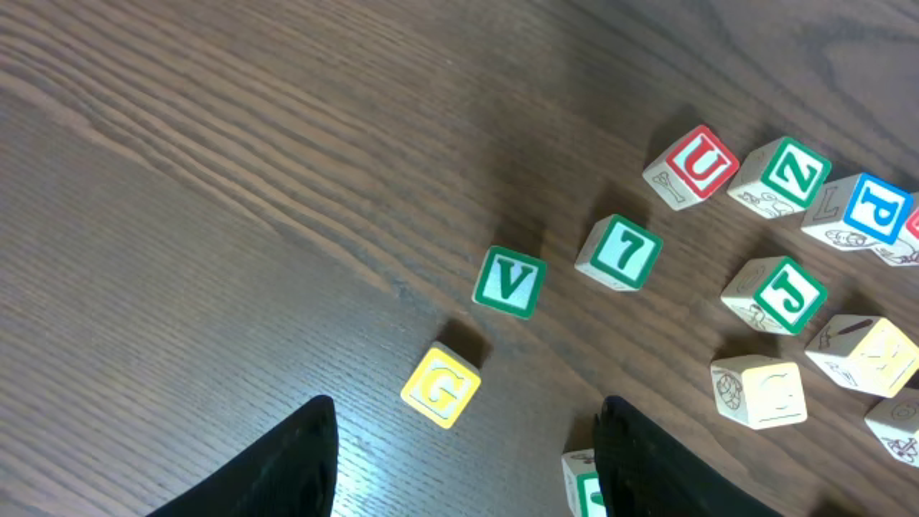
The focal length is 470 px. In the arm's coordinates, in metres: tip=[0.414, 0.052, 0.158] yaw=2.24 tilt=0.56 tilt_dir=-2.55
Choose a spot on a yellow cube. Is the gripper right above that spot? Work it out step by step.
Yellow cube: at (445, 381)
Spot straight below the gripper: (447, 355)
Gap right in the image ≈ -0.001 m
Gap up in the image ≈ -0.012 m
Image right, in the arm's axes = (cos(yaw), sin(yaw)) = (cos(2.24), sin(2.24)) = (-0.620, 0.784)
Image up, in the arm's axes = (-sin(yaw), cos(yaw)) = (-0.784, -0.620)
Move = gap right × image right + gap up × image up = -0.001 × (-0.620, 0.784) + (-0.012) × (-0.784, -0.620) = (0.010, 0.007) m
Target = tip + move = (0.414, 0.052) + (0.010, 0.007) = (0.424, 0.059) m
Length of the move = √(0.010² + 0.007²) = 0.012 m
Lined up (within 0.02 m)? 0.012 < 0.02, so yes
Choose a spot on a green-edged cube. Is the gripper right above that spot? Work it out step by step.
Green-edged cube: at (511, 273)
Spot straight below the gripper: (447, 355)
Gap right in the image ≈ 0.031 m
Gap up in the image ≈ 0.041 m
Image right, in the arm's axes = (cos(yaw), sin(yaw)) = (cos(2.24), sin(2.24)) = (-0.620, 0.784)
Image up, in the arm's axes = (-sin(yaw), cos(yaw)) = (-0.784, -0.620)
Move = gap right × image right + gap up × image up = 0.031 × (-0.620, 0.784) + 0.041 × (-0.784, -0.620) = (-0.051, -0.001) m
Target = tip + move = (0.414, 0.052) + (-0.051, -0.001) = (0.363, 0.051) m
Length of the move = √((-0.051)² + (-0.001)²) = 0.051 m
Lined up (within 0.02 m)? 0.051 ≥ 0.02, so no
